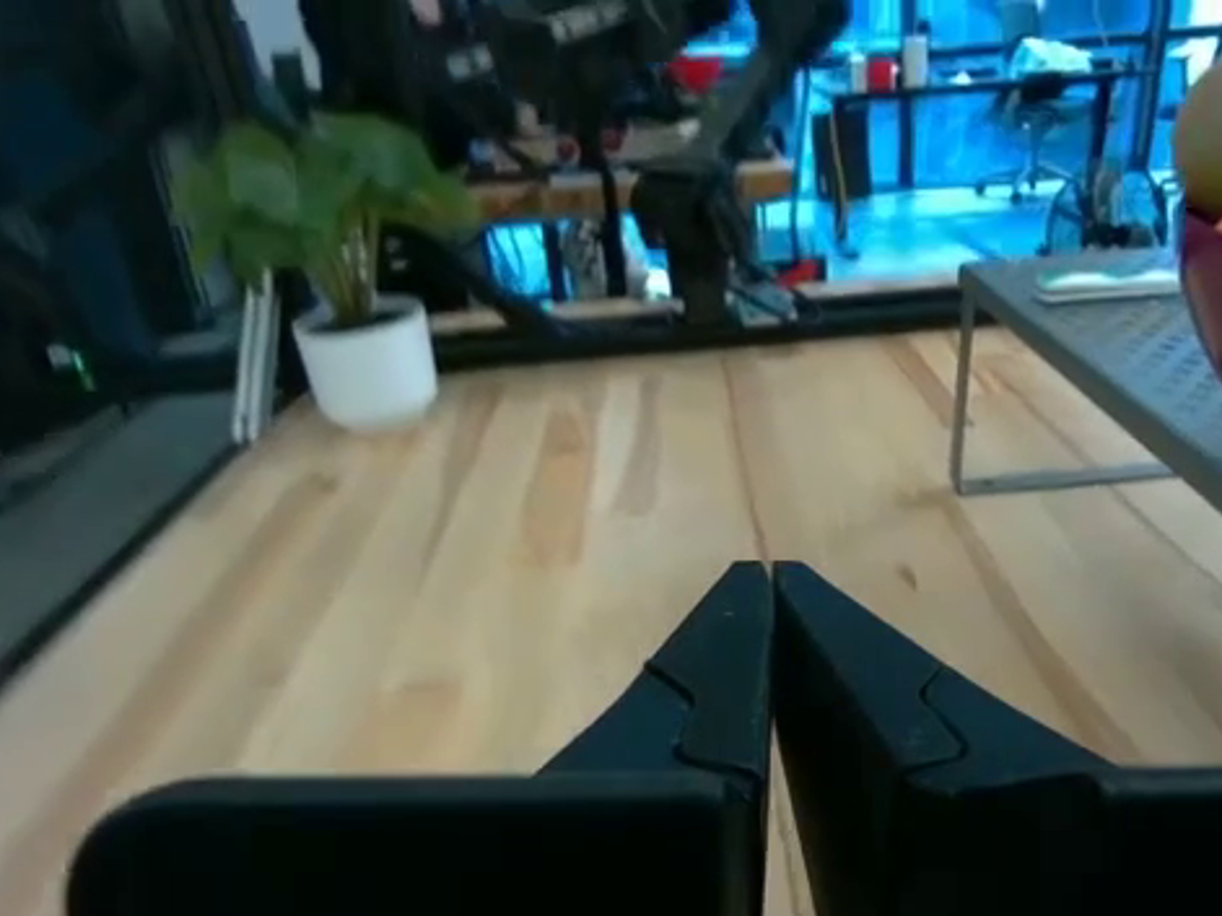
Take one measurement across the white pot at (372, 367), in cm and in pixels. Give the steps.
Actual size: about 9.0 cm
Edge pixels: (307, 376), (432, 354)
Apparent size = sqrt((432 - 307)^2 + (376 - 354)^2) = 127 px
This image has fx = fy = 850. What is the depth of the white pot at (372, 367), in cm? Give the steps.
Depth = focal length * actual size / apparent size = 850 * 9.0 / 127 = 60.2 cm
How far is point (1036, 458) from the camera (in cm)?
53.6
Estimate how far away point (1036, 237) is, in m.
3.616
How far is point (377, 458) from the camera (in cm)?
61.2
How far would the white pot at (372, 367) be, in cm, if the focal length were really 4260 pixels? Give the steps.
Depth = focal length * actual size / apparent size = 4260 * 9.0 / 127 = 301.9 cm
